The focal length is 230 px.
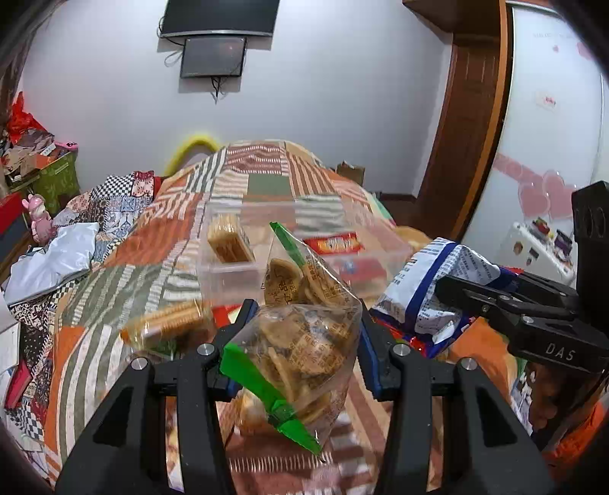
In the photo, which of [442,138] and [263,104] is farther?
[442,138]

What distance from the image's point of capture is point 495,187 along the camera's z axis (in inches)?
39.74

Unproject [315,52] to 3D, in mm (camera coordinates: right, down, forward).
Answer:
(75, -1371, 1241)

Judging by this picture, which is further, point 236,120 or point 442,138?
point 442,138

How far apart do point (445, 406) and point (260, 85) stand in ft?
5.601

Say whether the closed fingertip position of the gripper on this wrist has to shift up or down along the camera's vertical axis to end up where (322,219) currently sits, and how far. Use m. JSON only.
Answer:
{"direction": "up", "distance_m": 0.090}

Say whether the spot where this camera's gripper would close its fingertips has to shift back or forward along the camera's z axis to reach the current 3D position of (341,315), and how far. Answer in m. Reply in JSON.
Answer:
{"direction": "back", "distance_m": 0.026}

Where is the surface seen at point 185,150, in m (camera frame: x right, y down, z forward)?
(-0.805, -0.640, 1.342)

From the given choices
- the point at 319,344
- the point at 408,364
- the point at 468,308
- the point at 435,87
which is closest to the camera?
the point at 408,364

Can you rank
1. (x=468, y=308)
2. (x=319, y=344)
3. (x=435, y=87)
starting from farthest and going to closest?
(x=435, y=87), (x=468, y=308), (x=319, y=344)

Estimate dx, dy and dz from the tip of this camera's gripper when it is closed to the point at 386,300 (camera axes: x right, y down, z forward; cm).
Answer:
(6.2, 0.7, 3.7)

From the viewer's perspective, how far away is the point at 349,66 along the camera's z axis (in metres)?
1.376

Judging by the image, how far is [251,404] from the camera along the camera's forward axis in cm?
14.3

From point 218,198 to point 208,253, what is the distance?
0.294m

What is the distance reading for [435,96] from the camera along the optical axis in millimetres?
1739

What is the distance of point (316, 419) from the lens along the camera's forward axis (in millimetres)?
81

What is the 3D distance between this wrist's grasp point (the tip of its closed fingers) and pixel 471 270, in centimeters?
11.5

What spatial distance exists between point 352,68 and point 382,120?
1.798 ft

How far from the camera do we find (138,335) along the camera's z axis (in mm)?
149

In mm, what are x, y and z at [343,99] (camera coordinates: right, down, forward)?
(292, -1123, 1538)

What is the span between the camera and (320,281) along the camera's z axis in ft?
0.407

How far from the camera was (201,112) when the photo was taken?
1254 millimetres

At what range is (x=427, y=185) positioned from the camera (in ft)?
7.116

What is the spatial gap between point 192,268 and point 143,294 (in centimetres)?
8.7

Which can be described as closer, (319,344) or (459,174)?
(319,344)

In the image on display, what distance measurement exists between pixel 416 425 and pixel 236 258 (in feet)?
0.848

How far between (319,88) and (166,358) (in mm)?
1787
